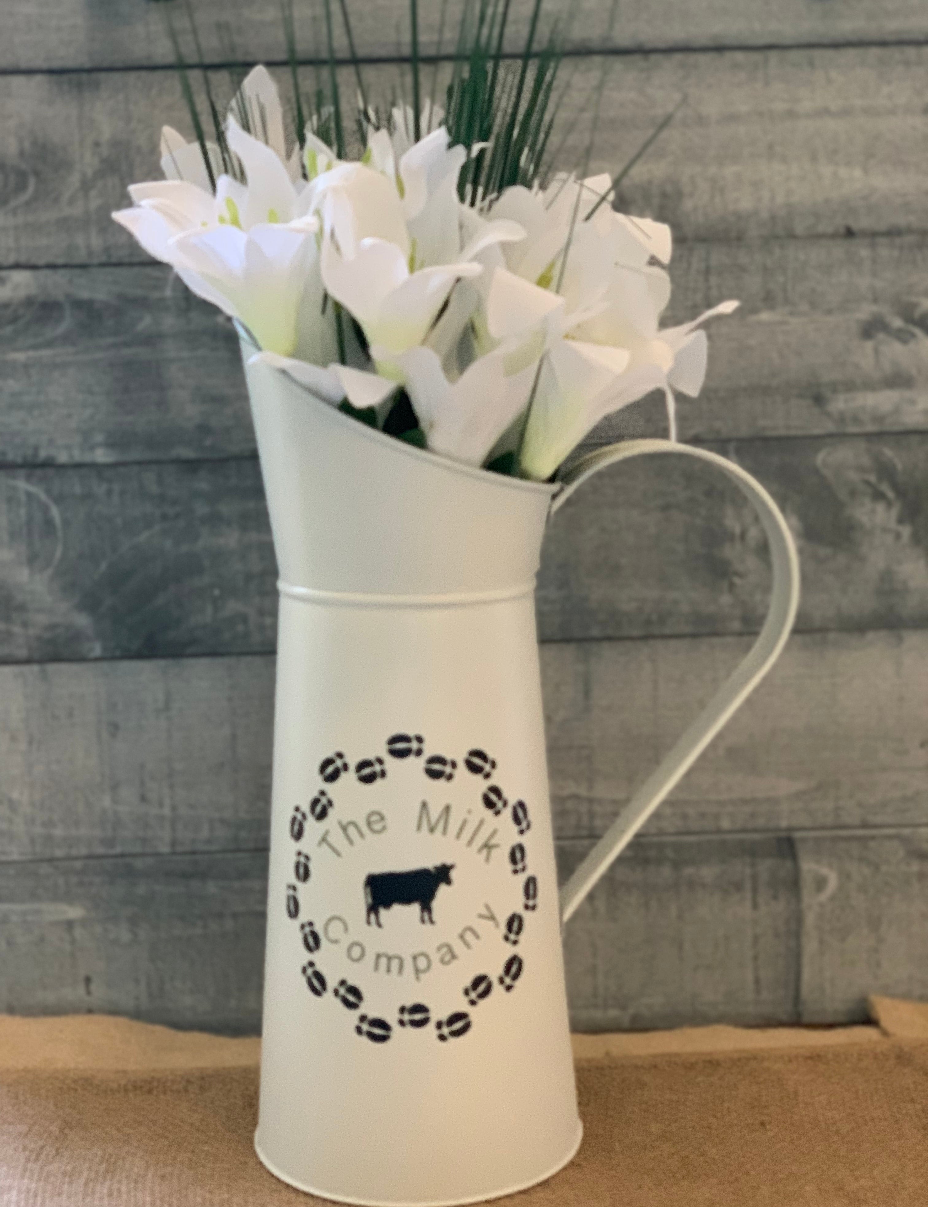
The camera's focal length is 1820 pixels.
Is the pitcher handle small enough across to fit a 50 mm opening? No
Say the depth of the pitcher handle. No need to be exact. 762 mm
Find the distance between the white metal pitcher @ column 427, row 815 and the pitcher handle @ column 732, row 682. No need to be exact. 148 mm
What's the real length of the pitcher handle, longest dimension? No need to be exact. 203 mm
